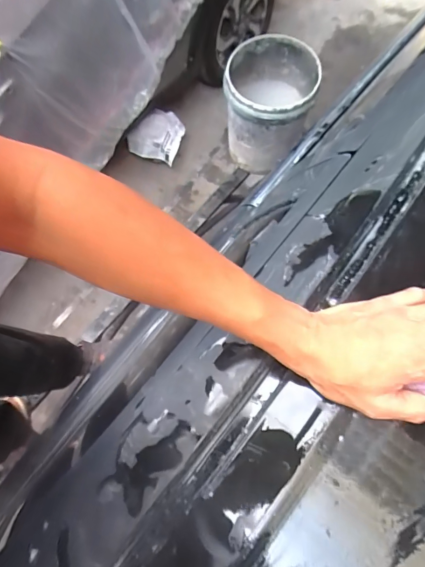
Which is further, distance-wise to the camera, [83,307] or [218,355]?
[83,307]

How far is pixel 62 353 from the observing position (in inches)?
42.21

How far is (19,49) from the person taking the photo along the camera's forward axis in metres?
1.16

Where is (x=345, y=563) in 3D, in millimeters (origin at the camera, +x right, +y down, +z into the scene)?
(104, 218, 287)

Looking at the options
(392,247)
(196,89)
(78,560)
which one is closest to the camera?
(78,560)

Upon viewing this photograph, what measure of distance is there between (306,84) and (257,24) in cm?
116.0

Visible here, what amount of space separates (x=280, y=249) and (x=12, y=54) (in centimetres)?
122.5

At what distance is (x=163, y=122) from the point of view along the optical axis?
1.88 m

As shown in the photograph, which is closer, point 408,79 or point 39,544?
point 39,544

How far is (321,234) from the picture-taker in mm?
406

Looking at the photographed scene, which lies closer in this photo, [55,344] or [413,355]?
[413,355]

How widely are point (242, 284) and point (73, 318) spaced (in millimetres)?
1684

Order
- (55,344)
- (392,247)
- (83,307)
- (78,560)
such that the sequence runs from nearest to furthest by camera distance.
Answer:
1. (78,560)
2. (392,247)
3. (55,344)
4. (83,307)

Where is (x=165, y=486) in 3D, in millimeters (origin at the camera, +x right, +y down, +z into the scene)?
(-42, 181, 329)

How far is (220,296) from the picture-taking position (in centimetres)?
29.8

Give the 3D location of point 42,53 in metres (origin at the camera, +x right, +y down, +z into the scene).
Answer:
(-0.546, -0.740, 1.189)

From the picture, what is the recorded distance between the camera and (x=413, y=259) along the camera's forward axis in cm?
37.0

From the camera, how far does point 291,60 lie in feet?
3.89

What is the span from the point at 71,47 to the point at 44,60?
0.10m

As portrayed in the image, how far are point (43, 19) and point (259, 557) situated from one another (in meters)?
1.43

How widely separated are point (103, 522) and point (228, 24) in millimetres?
2119

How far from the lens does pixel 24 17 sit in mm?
1121

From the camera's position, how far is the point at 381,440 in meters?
0.32
